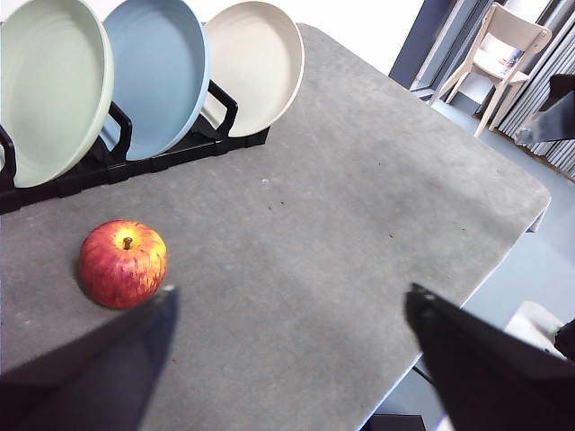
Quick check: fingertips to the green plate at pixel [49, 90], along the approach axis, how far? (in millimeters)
Approx. 338 mm
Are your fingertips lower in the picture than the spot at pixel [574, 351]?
No
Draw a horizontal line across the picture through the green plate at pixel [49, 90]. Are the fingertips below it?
Yes
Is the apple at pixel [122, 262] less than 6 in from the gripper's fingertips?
No
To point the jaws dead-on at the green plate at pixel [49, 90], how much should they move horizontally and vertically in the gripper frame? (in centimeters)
25.8 cm left, 4.5 cm up
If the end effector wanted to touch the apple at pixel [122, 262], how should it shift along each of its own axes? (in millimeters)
145 mm left, 87 mm down, 197 mm forward
